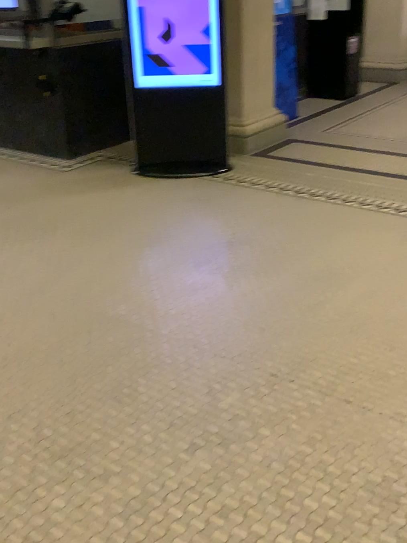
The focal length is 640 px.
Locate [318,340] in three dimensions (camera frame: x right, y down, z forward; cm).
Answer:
(49, 29, 272)

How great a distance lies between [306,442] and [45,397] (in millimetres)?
979

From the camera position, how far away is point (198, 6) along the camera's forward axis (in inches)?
178

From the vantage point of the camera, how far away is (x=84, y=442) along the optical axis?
2.21 metres

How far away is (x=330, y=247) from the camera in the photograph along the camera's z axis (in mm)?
3573

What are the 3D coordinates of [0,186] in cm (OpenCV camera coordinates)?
(-151, -63, 480)

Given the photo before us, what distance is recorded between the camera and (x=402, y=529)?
5.96 ft

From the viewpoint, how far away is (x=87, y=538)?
1850 mm

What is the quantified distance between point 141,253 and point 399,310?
4.81 feet

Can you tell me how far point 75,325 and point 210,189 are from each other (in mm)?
1945

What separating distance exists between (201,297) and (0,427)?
1.13m

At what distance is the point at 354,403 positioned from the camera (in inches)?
91.5

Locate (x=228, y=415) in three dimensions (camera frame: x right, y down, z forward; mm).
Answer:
(90, 506, 2298)

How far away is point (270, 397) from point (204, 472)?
0.44 m

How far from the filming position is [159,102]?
4722mm

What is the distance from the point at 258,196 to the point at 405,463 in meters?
2.65

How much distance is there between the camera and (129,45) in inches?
185

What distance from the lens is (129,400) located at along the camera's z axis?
7.89 ft

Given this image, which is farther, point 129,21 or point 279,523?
point 129,21
